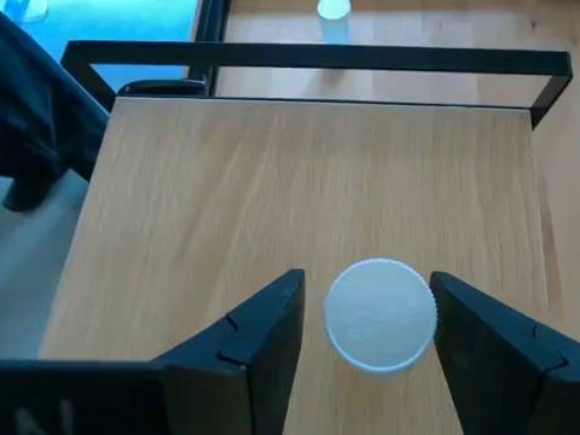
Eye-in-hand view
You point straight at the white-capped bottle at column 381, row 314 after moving 3 millimetres right and 3 millimetres down.
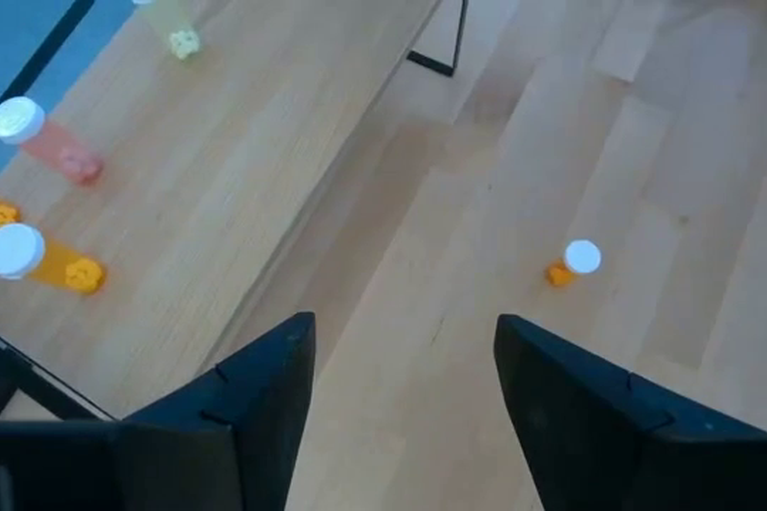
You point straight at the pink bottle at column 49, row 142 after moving 192 millimetres left and 30 millimetres up.
